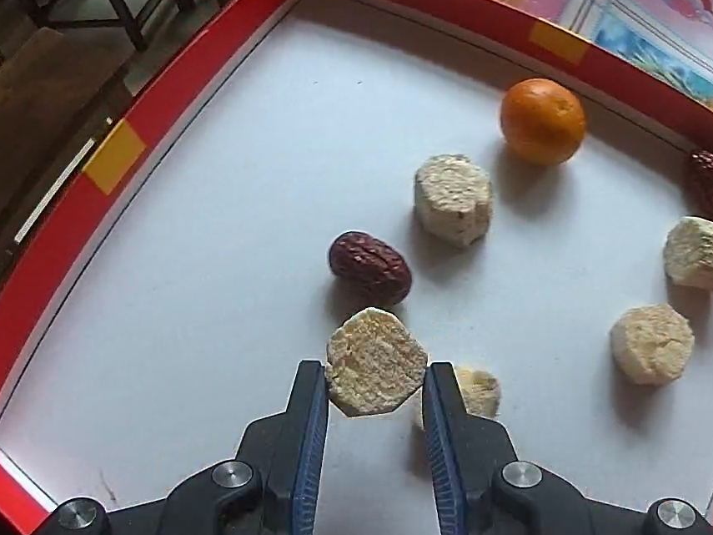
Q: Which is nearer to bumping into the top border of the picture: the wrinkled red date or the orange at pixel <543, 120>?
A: the orange
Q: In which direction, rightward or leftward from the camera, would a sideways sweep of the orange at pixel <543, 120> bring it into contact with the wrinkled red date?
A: leftward
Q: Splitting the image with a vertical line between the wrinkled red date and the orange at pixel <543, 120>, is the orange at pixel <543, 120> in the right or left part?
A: right
